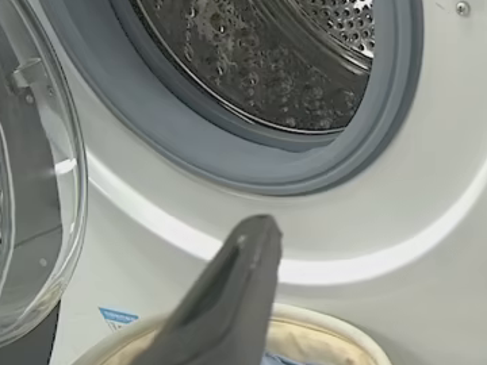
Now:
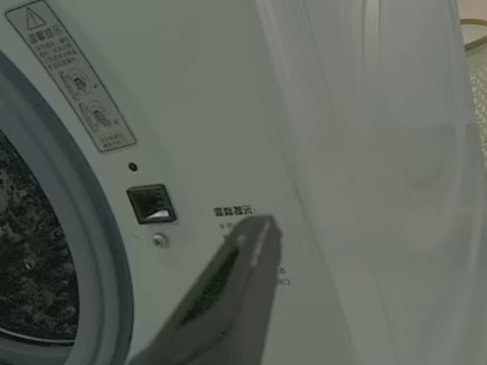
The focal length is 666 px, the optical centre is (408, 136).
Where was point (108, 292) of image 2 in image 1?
[402, 61]
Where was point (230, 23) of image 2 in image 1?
out of view
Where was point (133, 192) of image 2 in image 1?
out of view
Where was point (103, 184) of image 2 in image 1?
out of view
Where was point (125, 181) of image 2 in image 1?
out of view
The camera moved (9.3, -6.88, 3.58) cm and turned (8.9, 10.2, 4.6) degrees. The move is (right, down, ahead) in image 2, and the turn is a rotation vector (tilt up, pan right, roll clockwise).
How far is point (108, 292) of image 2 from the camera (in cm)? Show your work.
Match in image 1: (402, 61)
Lens distortion: small
Corrected for the turn = (402, 61) rotated by (-8.9, -10.2, -4.6) degrees = (280, 170)
Disparity in x = 280 − 108 = 172 px
Pixels from centre = 280 − 408 = -128 px
Depth = (focal length × move right − pixels from centre × move ahead) ÷ disparity = (666 × 9.3 − (-128) × 3.58) ÷ 172 = (6193.8 − (-458.24)) ÷ 172 = 6652.04 ÷ 172 = 38.7 cm
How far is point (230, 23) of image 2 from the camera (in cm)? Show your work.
Match in image 1: out of view, so can't triangulate
Depth ≈ 28.0 cm
